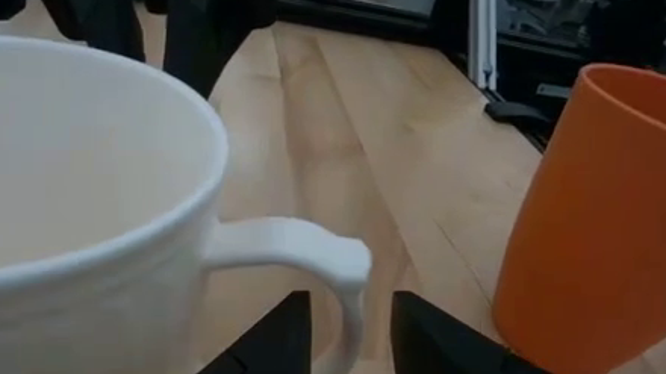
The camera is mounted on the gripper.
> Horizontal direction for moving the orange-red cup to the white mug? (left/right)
Left.
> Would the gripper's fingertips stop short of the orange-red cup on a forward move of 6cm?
No.
